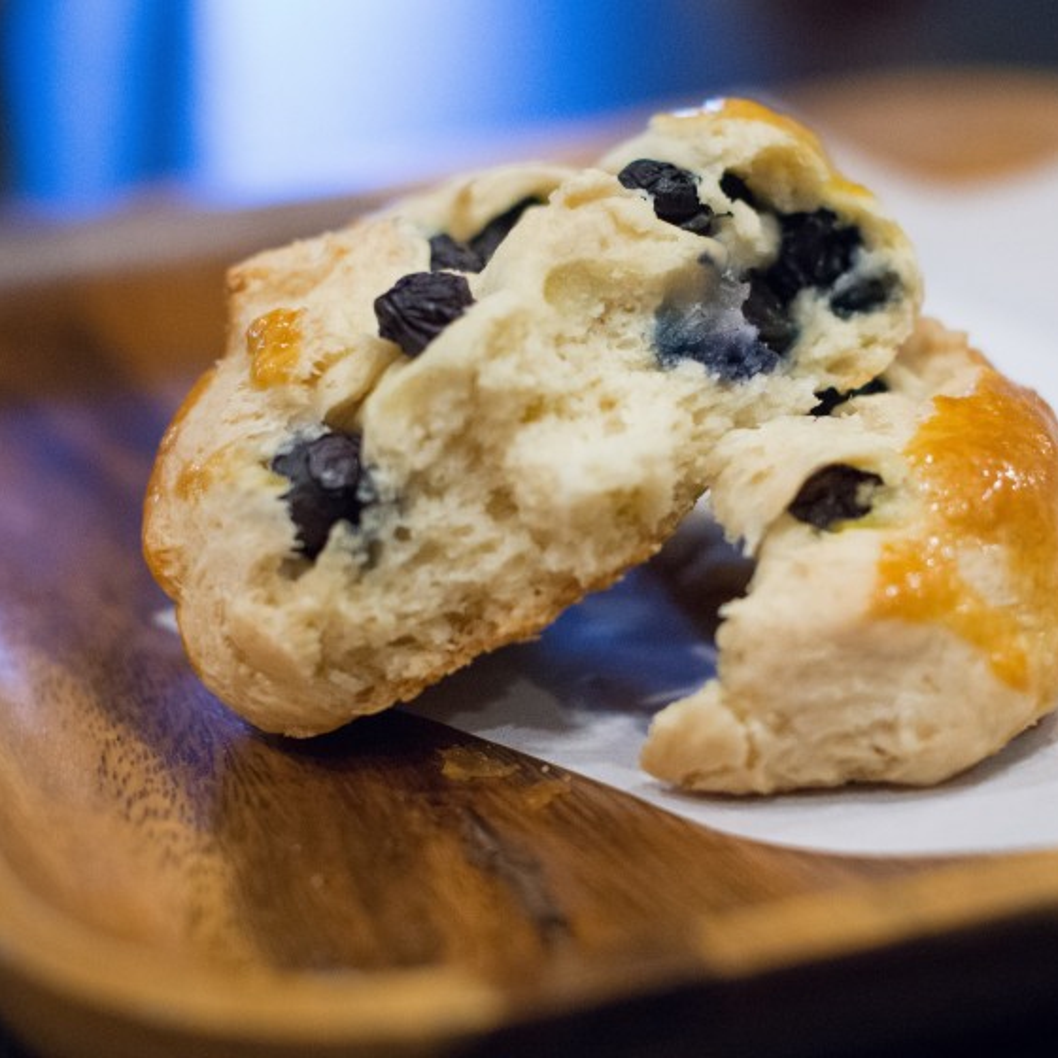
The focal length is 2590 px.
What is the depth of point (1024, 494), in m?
0.240
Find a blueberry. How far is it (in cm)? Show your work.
Location: (322, 486)
Edge pixels: (310, 558), (331, 431)
Size in the image = sqrt((331 - 310)**2 + (558 - 431)**2) = 129 px
Real size ~ 1.2 cm
Distance from the camera = focal length * real size / size in the image = 2590 * 1.2 / 129 = 24.1 cm
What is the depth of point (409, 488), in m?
0.239
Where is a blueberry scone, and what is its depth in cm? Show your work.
Location: (503, 403)
Edge pixels: (178, 605), (862, 187)
Size in the image = sqrt((862 - 178)**2 + (605 - 187)**2) = 802 px
Real size ~ 7.5 cm
Distance from the camera = focal length * real size / size in the image = 2590 * 7.5 / 802 = 24.2 cm
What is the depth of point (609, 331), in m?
0.247
